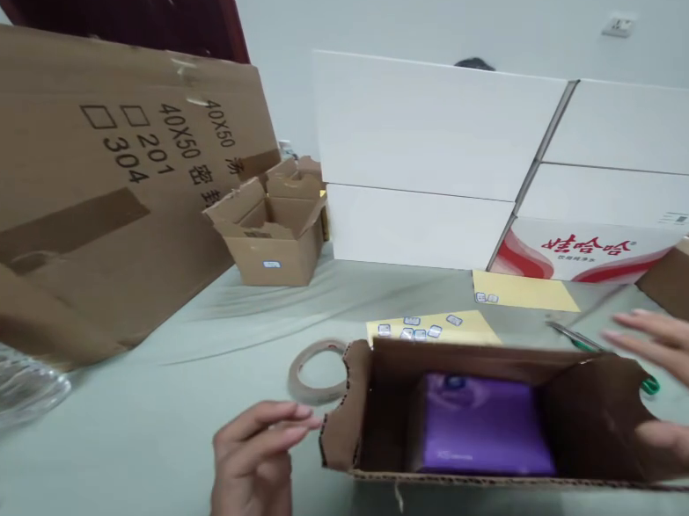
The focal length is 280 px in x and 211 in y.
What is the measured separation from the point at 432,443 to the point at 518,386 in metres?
0.116

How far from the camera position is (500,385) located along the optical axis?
10.13 inches

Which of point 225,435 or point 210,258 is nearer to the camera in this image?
point 225,435

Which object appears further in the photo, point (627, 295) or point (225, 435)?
point (627, 295)

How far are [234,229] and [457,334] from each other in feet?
1.328

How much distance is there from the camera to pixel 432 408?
24.5cm

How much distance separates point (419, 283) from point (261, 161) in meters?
0.494

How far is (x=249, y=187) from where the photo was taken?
577mm

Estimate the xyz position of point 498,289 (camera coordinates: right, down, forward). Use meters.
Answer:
(0.317, 0.087, 0.516)

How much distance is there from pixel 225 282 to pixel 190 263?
0.233 ft

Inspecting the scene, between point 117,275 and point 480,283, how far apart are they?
0.562 metres

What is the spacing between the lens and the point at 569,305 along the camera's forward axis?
0.454 metres

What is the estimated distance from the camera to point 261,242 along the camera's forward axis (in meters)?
0.501

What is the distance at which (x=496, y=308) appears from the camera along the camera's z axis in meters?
0.469

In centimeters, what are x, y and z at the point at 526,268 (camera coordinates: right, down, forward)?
(39.5, 3.0, 52.9)

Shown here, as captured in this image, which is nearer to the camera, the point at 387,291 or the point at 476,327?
the point at 476,327

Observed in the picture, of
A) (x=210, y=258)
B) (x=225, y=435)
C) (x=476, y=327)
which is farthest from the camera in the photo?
(x=210, y=258)

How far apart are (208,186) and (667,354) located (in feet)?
2.119

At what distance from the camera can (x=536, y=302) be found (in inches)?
18.61

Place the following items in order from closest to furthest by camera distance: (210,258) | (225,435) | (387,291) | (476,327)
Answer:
(225,435) < (476,327) < (387,291) < (210,258)

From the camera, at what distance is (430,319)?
1.499ft

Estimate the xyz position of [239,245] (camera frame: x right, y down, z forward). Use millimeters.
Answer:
(-158, -24, 507)

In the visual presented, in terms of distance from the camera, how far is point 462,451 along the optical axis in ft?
0.717
